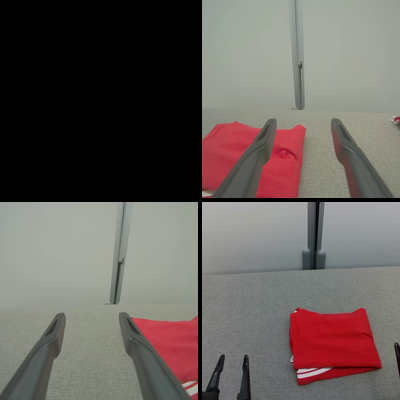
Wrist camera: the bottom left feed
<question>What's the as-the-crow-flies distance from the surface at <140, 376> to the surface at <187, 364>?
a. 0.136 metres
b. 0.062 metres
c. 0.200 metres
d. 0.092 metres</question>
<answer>c.</answer>
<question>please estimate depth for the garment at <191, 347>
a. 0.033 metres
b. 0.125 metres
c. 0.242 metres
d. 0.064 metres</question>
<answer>c.</answer>
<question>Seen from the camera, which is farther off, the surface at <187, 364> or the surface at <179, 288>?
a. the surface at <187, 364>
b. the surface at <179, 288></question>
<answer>b.</answer>
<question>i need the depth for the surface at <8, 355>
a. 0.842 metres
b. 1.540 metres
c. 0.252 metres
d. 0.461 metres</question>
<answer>c.</answer>
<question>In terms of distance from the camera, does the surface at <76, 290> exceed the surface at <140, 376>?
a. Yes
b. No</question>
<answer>a.</answer>
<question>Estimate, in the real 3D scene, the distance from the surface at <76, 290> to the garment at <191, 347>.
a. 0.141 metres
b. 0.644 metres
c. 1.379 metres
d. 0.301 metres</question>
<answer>b.</answer>
